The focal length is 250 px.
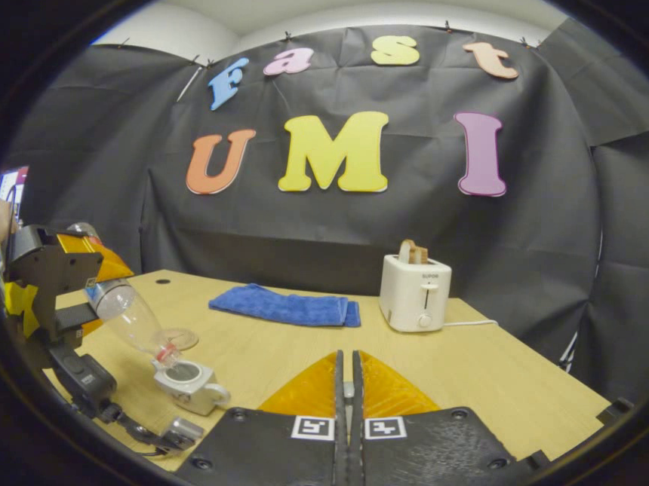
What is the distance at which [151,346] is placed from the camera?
181 millimetres

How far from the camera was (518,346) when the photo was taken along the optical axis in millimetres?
352

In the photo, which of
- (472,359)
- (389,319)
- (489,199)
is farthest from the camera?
(489,199)

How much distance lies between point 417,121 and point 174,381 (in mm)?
881

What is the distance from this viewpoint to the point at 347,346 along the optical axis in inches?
16.68

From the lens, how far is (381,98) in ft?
2.273

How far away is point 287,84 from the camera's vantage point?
799 millimetres

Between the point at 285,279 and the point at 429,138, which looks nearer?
the point at 429,138

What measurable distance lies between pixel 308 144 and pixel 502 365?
86.1 centimetres

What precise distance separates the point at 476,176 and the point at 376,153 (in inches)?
12.14

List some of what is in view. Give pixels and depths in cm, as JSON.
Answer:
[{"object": "folded blue cloth", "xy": [284, 306], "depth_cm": 59.2}, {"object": "pale wood worktop", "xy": [287, 357], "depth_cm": 37.7}, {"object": "white toaster", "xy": [414, 293], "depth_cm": 46.6}]

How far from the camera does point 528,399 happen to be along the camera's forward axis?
0.601 ft

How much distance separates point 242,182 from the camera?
850 millimetres

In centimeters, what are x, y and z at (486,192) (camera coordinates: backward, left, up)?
(-59.7, -45.9, 17.8)

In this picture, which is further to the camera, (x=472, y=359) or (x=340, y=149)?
(x=340, y=149)

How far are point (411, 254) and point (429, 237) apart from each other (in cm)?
16.5

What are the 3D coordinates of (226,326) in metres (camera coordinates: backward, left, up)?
(-0.477, 0.213, -0.197)

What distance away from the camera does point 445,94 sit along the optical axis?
614mm
